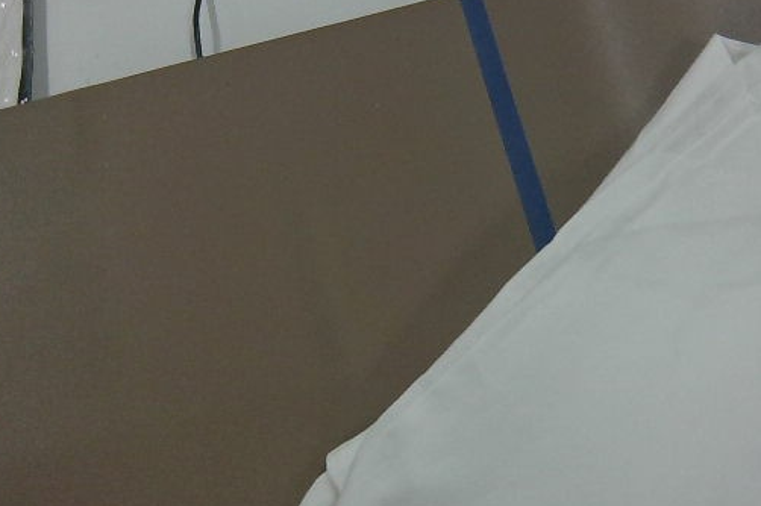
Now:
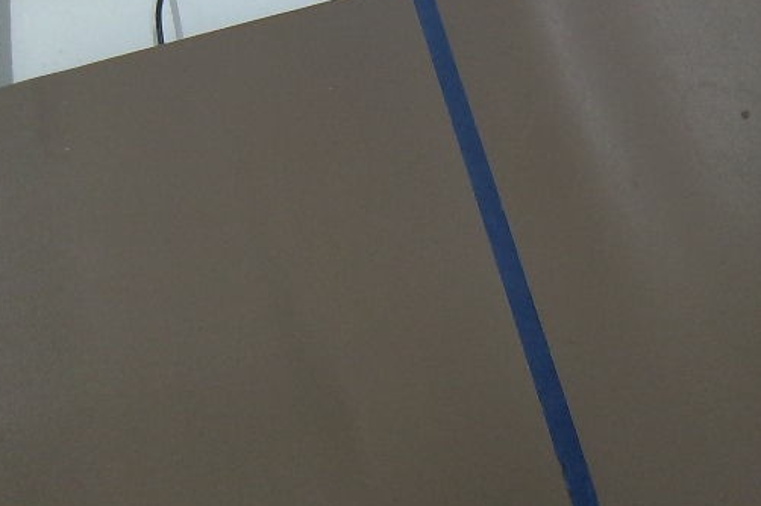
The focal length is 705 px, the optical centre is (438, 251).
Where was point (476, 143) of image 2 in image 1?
[529, 165]
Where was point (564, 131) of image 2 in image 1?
[622, 154]
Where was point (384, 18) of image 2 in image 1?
[433, 32]
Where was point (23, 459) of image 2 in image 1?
[58, 487]
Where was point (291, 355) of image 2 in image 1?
[334, 386]
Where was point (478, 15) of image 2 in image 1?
[531, 30]
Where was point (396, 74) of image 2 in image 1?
[445, 91]
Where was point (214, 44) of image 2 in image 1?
[256, 57]
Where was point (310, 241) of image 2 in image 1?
[354, 266]
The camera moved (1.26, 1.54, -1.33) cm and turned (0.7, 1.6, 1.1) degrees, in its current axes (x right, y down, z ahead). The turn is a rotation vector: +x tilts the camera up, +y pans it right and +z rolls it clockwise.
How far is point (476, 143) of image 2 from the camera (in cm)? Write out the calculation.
In image 1: (529, 165)
Lens distortion: small
Without the rotation = (529, 165) rotated by (-0.7, -1.6, -1.1) degrees = (507, 172)
Parallax in x = 507 - 476 = 31 px
Pixels from centre = 507 - 438 = 69 px
Depth = (focal length * move right - pixels from centre * move ahead) / parallax = (705 * 1.26 - 69 * (-1.33)) / 31 = (888.3 - (-91.77)) / 31 = 980.07 / 31 = 31.6 cm
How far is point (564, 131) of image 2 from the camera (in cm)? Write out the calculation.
In image 1: (622, 154)
Lens distortion: small
Without the rotation = (622, 154) rotated by (-0.7, -1.6, -1.1) degrees = (599, 160)
Parallax in x = 599 - 564 = 35 px
Pixels from centre = 599 - 438 = 161 px
Depth = (focal length * move right - pixels from centre * move ahead) / parallax = (705 * 1.26 - 161 * (-1.33)) / 35 = (888.3 - (-214.13)) / 35 = 1102.43 / 35 = 31.5 cm
